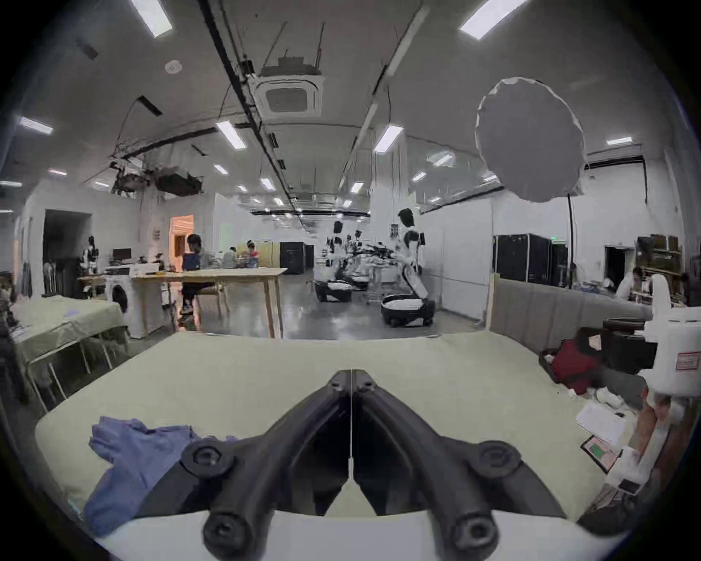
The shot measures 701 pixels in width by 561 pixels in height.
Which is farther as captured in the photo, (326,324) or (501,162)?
(326,324)

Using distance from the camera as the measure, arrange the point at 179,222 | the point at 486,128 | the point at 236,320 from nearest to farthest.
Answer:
the point at 486,128 → the point at 236,320 → the point at 179,222

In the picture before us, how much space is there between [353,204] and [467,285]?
6152mm

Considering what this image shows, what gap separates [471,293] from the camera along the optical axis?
274.0 centimetres

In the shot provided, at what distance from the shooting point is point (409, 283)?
269.4 cm

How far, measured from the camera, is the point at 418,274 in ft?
8.88

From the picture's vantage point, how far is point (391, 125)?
3160 millimetres

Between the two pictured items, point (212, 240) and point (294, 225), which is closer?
point (212, 240)

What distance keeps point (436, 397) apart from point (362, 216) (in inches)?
310.89

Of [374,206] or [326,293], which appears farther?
[374,206]

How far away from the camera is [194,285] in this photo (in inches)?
91.39

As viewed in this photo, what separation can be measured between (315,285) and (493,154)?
3.43m

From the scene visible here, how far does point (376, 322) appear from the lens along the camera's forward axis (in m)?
2.81

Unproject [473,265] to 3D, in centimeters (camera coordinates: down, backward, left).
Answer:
(-22.9, -267.8, -178.7)

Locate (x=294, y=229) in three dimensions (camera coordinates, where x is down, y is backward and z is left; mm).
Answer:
(-2009, -7754, 2178)

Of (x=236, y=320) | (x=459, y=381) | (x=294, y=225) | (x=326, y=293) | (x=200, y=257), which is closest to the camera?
(x=459, y=381)

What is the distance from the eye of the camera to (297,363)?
809mm

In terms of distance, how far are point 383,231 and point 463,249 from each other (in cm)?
328.0

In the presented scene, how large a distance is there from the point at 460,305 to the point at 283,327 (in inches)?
103.02

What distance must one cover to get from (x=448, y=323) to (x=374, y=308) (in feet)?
4.34

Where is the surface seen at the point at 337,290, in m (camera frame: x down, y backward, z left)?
(0.169, -3.825, 0.243)

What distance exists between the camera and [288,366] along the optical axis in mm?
777

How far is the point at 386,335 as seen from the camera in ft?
7.72
